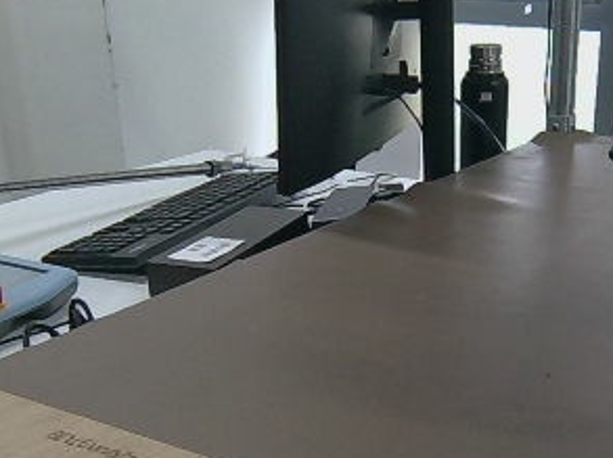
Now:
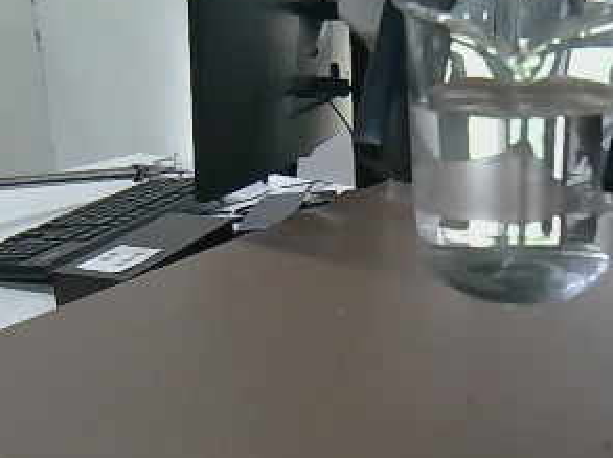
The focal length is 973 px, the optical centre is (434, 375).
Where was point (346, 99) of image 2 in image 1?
[414, 94]
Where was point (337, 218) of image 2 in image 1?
[410, 209]
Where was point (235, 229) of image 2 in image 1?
[310, 220]
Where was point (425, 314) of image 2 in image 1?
[500, 298]
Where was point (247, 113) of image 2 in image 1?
[325, 111]
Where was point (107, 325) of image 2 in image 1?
[207, 309]
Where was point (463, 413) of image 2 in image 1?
[542, 386]
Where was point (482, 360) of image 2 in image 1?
[556, 339]
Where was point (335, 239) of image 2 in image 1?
[410, 228]
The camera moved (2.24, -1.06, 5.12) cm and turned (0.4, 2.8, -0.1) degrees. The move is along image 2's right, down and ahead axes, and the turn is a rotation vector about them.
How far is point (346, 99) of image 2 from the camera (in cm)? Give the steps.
In image 1: (414, 94)
Lens distortion: small
Without the rotation = (414, 94) rotated by (-0.4, -2.8, 0.1) degrees = (367, 101)
Parallax in x = 367 - 346 = 21 px
Pixels from centre = 367 - 434 = -67 px
Depth = (focal length * move right - pixels from centre * move ahead) / parallax = (973 * 2.24 - (-67) * 5.12) / 21 = (2179.52 - (-343.04)) / 21 = 2522.56 / 21 = 120.1 cm
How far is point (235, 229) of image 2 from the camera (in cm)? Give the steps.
In image 1: (310, 220)
Lens distortion: small
Without the rotation = (310, 220) rotated by (-0.4, -2.8, 0.1) degrees = (262, 226)
Parallax in x = 262 - 235 = 27 px
Pixels from centre = 262 - 434 = -172 px
Depth = (focal length * move right - pixels from centre * move ahead) / parallax = (973 * 2.24 - (-172) * 5.12) / 27 = (2179.52 - (-880.64)) / 27 = 3060.16 / 27 = 113.3 cm
